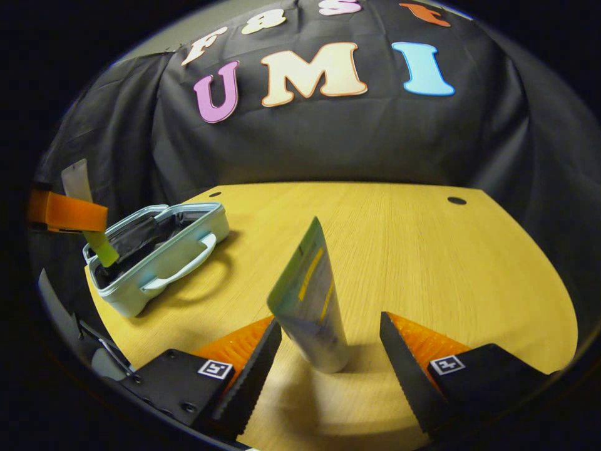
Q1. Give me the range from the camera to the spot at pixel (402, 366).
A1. ~2.9 in.

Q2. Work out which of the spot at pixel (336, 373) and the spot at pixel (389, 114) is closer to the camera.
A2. The spot at pixel (336, 373).

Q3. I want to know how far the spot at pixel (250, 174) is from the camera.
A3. ~31.0 in.

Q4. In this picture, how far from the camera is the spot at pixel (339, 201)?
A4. ~20.4 in.

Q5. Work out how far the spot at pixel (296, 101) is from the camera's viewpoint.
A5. ~22.7 in.

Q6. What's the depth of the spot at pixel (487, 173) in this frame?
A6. ~18.4 in.

